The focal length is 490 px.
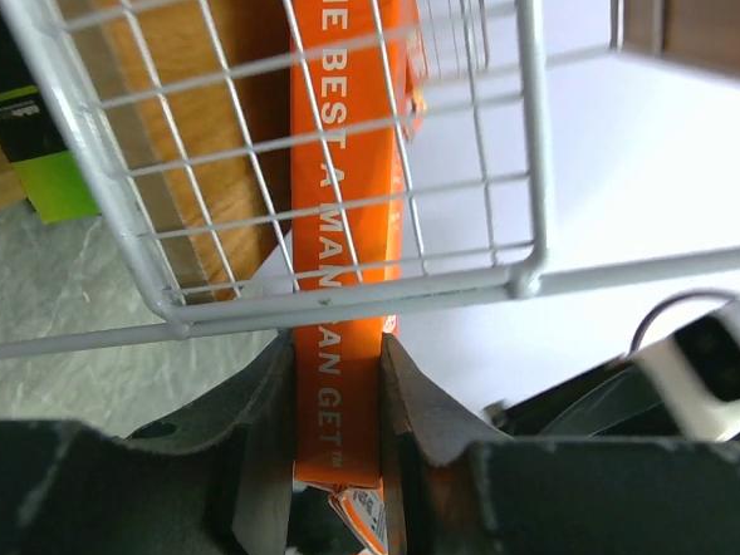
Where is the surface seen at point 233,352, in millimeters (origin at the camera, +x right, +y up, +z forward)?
(-165, -90, 589)

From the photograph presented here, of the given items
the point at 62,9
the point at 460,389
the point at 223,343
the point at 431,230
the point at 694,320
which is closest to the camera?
the point at 62,9

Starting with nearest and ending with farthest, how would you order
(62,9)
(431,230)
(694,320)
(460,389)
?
(62,9)
(694,320)
(431,230)
(460,389)

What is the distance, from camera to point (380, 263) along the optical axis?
10.5 centimetres

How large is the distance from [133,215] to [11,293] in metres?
0.298

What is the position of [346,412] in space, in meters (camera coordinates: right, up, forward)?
(-0.006, -0.034, 0.122)

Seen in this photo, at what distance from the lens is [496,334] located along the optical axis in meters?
0.754

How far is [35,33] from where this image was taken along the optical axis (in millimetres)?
78

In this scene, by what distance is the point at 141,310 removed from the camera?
441mm

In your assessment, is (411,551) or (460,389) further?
(460,389)

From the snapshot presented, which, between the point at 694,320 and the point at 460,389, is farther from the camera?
the point at 460,389

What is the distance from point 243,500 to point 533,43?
79 millimetres

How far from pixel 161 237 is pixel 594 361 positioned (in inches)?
31.02

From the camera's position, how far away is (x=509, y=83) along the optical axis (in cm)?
54.7

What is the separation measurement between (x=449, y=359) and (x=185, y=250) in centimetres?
72.5

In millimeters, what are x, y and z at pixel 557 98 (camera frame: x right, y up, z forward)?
(209, 199, 551)

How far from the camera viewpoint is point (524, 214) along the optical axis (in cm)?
63.2

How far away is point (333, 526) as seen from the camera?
1.658 ft

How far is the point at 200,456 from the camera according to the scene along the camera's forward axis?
0.179ft

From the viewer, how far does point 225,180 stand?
0.106m

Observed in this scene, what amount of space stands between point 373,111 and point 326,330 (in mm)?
52

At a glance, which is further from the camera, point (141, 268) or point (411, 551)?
point (141, 268)

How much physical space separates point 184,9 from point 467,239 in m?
0.592
